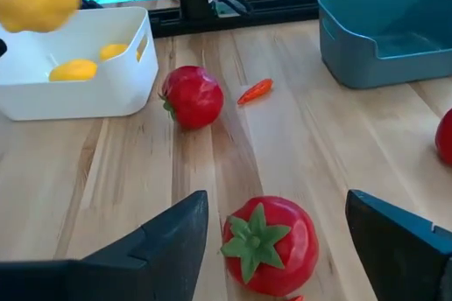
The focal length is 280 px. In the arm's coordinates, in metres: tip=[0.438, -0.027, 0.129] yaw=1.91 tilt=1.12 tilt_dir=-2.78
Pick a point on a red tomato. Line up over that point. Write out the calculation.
Red tomato: at (268, 242)
Spot straight below the gripper: (278, 283)
Offset right in the picture ≈ -0.006 m
Offset up in the picture ≈ 0.020 m
Picture right, in the arm's axes = (cos(yaw), sin(yaw)) = (cos(1.91), sin(1.91)) = (-0.333, 0.943)
Picture up, in the arm's axes = (-sin(yaw), cos(yaw)) = (-0.943, -0.333)
Move = offset right × picture right + offset up × picture up = -0.006 × (-0.333, 0.943) + 0.020 × (-0.943, -0.333) = (-0.017, -0.012) m
Target = tip + move = (0.438, -0.027) + (-0.017, -0.012) = (0.421, -0.039) m
Distance to move = √((-0.017)² + (-0.012)²) = 0.021 m
Lined up already (within 0.02 m)? 0.021 ≥ 0.02, so no
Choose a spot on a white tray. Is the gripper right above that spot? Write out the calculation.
White tray: at (67, 92)
Spot straight below the gripper: (278, 283)
Offset right in the picture ≈ -0.225 m
Offset up in the picture ≈ 0.206 m
Picture right, in the arm's axes = (cos(yaw), sin(yaw)) = (cos(1.91), sin(1.91)) = (-0.333, 0.943)
Picture up, in the arm's axes = (-sin(yaw), cos(yaw)) = (-0.943, -0.333)
Move = offset right × picture right + offset up × picture up = -0.225 × (-0.333, 0.943) + 0.206 × (-0.943, -0.333) = (-0.119, -0.281) m
Target = tip + move = (0.438, -0.027) + (-0.119, -0.281) = (0.319, -0.308) m
Distance to move = √((-0.119)² + (-0.281)²) = 0.305 m
Lined up (within 0.02 m)? 0.305 ≥ 0.02, so no
